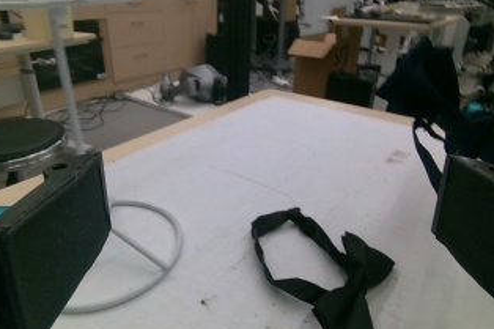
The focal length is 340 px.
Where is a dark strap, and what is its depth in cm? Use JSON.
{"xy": [340, 312], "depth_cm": 22.5}
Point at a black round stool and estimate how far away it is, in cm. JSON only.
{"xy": [10, 144], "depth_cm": 101.0}
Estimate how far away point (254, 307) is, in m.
0.248
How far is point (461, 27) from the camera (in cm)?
292.3
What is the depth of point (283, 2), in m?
3.575
